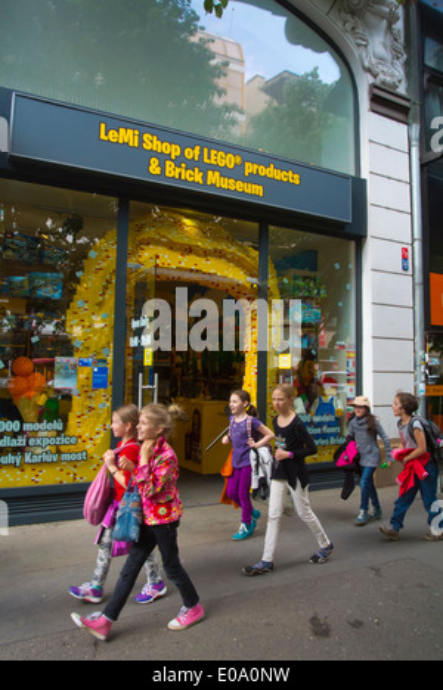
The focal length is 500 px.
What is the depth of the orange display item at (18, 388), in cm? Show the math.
Endpoints: (18, 376), (18, 397)
True span ≈ 23.4 cm
Span in pixels = 397 - 376 = 21 px
Distance = focal length · true span / span in pixels = 500 · 23.4 / 21 = 557.1 cm
